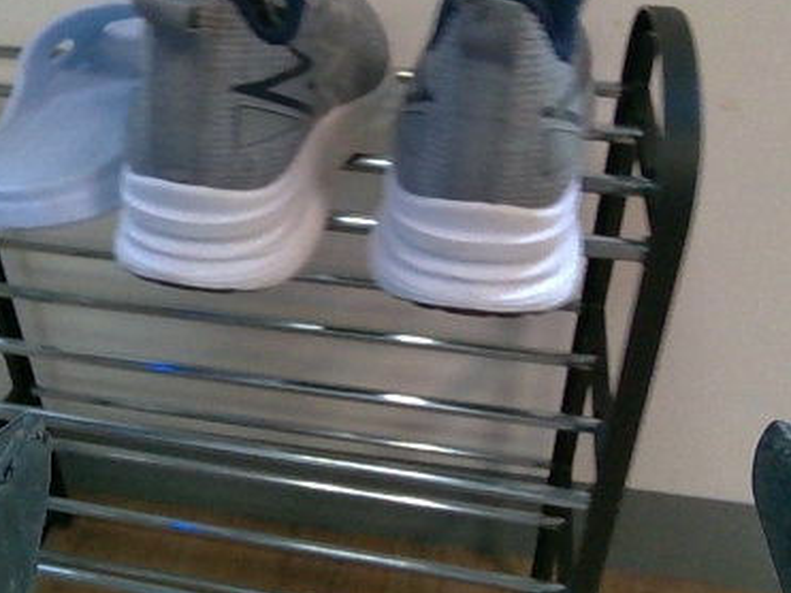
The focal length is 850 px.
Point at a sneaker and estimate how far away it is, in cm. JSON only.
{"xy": [269, 60], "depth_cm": 32.8}
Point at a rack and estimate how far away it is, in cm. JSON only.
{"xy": [457, 451], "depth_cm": 71.1}
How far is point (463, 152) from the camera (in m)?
0.310
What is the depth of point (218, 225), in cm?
33.8
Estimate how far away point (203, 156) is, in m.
0.330
